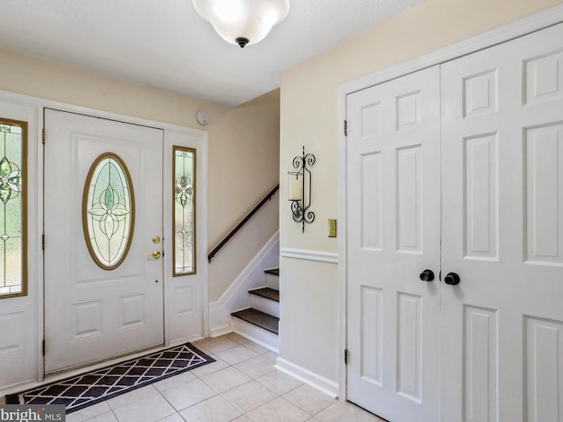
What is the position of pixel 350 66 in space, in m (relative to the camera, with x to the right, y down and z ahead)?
(0.46, -0.98, 2.17)

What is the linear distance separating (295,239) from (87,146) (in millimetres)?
1873

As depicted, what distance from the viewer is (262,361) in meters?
2.76

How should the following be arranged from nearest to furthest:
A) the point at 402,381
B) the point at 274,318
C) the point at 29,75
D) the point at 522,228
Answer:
1. the point at 522,228
2. the point at 402,381
3. the point at 29,75
4. the point at 274,318

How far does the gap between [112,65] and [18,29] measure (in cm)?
61

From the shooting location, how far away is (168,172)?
3067 millimetres

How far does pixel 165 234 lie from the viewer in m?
3.05

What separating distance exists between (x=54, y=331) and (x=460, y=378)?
9.22 feet

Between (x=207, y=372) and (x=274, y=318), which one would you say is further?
(x=274, y=318)

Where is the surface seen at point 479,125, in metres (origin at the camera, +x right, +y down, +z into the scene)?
(0.98, -0.42, 1.59)

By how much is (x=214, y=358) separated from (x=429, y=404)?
1776mm

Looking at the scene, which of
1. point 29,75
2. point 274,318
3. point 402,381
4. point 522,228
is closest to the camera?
point 522,228

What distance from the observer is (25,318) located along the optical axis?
236 cm

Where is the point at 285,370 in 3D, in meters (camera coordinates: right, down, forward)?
(0.03, 1.28, 2.56)

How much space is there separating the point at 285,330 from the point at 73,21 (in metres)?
2.58

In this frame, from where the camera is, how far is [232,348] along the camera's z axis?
302cm

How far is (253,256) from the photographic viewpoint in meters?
3.76

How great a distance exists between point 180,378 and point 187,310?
0.81 m

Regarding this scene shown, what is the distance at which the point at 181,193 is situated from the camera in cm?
318

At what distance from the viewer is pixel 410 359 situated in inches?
72.6

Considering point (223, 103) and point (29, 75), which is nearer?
point (29, 75)

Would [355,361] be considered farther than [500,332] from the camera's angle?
Yes

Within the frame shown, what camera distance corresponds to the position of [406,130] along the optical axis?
73.3 inches
